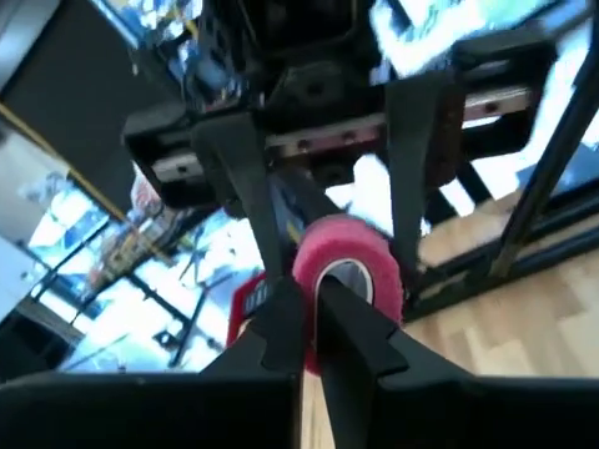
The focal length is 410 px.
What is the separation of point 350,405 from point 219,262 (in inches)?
140.32

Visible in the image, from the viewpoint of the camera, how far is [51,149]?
335.4 centimetres

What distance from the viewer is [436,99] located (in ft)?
0.55

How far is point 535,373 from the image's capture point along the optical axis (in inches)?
18.01

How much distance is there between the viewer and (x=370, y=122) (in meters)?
0.19

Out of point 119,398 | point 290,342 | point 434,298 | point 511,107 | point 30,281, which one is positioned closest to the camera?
point 119,398

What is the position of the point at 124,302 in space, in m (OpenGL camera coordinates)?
(-1.881, -0.837, -4.169)

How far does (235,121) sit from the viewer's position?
183 mm

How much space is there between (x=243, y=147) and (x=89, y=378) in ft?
0.51

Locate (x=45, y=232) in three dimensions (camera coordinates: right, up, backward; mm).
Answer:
(-2557, -82, -3849)

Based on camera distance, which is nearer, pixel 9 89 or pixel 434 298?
pixel 434 298

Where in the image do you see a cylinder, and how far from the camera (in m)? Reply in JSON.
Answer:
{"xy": [358, 255], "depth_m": 0.112}

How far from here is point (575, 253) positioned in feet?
1.72

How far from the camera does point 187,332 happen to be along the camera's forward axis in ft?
9.93

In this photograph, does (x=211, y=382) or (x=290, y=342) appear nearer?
(x=211, y=382)

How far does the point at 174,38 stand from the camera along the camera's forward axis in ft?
3.12

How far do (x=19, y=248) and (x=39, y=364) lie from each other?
1.21m

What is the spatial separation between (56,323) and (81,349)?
1.276 ft
